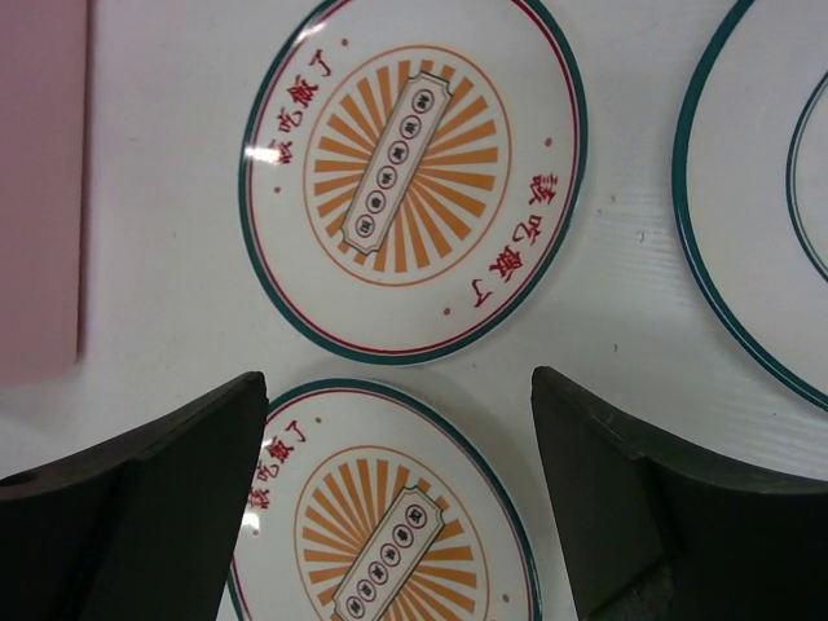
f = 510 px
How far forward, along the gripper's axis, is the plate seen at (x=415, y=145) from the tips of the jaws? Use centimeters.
13 centimeters.
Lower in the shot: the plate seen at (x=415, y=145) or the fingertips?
The fingertips.
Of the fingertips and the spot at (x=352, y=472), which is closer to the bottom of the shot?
The spot at (x=352, y=472).
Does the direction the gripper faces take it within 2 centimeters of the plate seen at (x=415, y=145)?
Yes.
